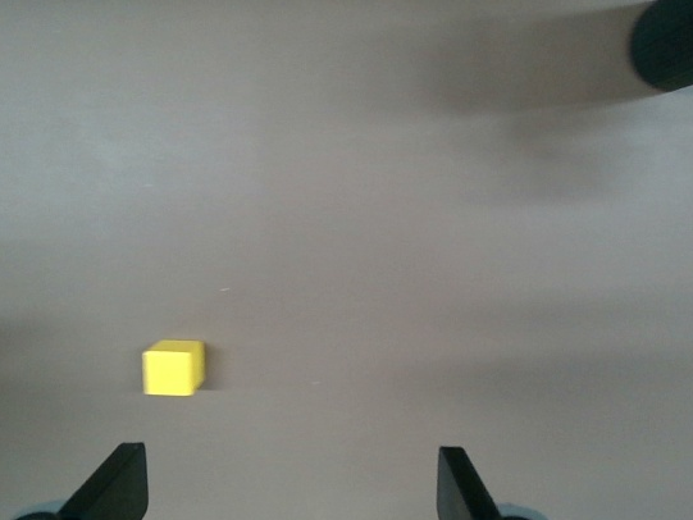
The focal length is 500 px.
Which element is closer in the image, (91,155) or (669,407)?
(91,155)

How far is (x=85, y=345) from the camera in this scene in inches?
22.42

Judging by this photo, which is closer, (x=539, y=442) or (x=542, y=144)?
(x=542, y=144)

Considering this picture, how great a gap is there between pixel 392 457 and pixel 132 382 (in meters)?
0.324

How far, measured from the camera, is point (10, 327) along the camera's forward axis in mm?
566

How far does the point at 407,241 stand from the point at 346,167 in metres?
0.107

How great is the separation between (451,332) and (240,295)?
24.7 cm

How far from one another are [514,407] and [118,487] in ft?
1.765

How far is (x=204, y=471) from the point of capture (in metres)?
0.588

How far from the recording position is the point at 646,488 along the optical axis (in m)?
0.595

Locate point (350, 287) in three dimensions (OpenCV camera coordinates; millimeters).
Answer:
(4, 32, 566)

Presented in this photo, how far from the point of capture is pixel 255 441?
0.584m

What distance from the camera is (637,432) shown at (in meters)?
0.588

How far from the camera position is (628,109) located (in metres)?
0.550

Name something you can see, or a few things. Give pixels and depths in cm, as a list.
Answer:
- block (173, 368): 51.9 cm

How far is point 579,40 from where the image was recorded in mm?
542

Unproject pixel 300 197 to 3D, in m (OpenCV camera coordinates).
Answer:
(-0.052, -0.069, 0.555)
